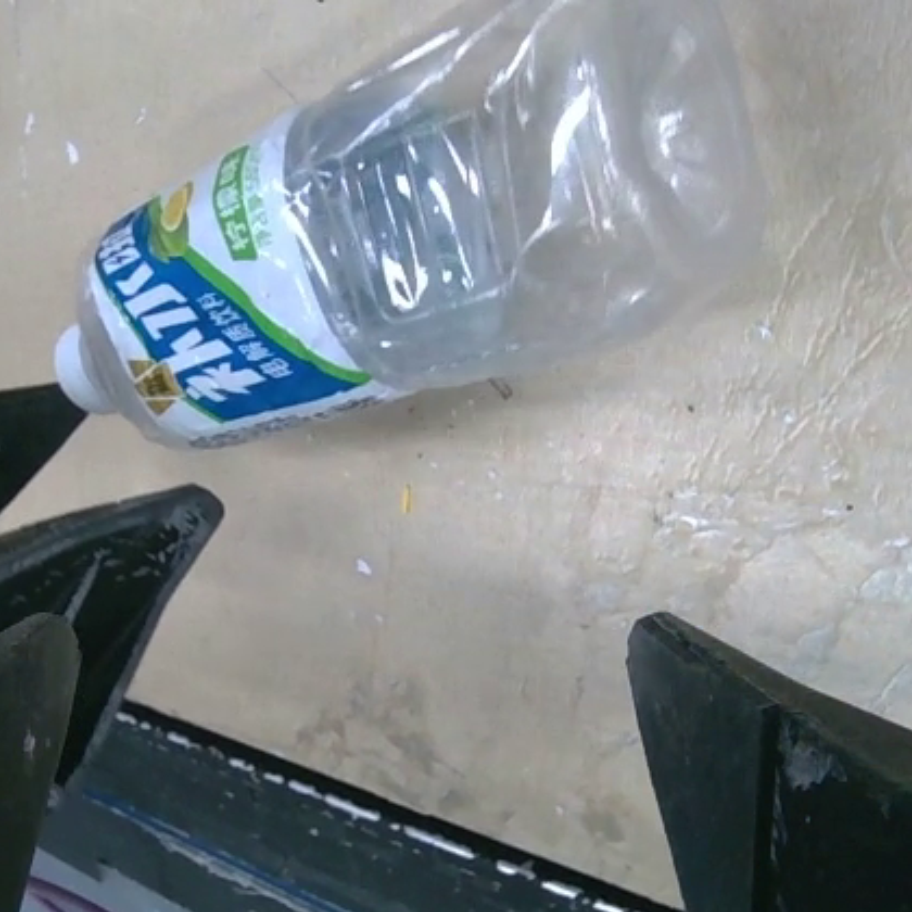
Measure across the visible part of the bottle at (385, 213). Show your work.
Actual span: about 15.1 cm
Edge pixels: (83, 286), (748, 126)
Span in pixels = sqrt((748 - 83)^2 + (286 - 126)^2) = 684 px
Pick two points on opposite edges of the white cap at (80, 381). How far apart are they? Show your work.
Actual span: about 2.1 cm
Edge pixels: (61, 338), (94, 411)
Span in pixels = sqrt((94 - 61)^2 + (411 - 338)^2) = 80 px
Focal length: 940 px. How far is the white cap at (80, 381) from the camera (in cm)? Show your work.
Depth = focal length * actual span / span in pixels = 940 * 2.1 / 80 = 24.7 cm
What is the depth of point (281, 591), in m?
0.33
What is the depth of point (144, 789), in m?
0.45
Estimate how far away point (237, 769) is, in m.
0.39
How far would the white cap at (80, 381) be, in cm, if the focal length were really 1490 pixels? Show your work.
Depth = focal length * actual span / span in pixels = 1490 * 2.1 / 80 = 39.1 cm
